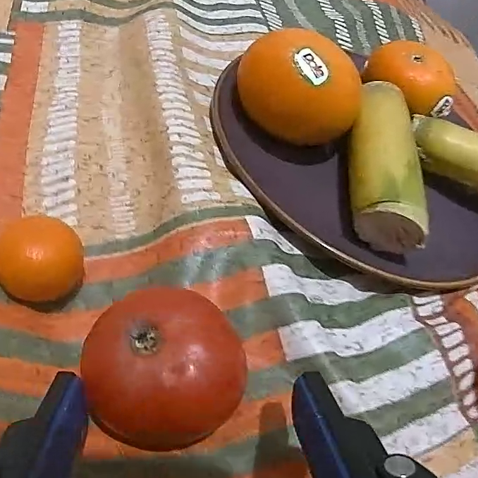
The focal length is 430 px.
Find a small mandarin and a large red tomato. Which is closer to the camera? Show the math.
Small mandarin: pixel (39, 259), depth ~ 14.9 cm
Large red tomato: pixel (164, 368), depth ~ 11.0 cm
Compare the depths: 11.0 < 14.9
Closer to the camera: large red tomato
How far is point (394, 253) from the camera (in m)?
0.189
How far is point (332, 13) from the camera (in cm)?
34.4
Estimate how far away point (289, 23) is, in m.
0.319
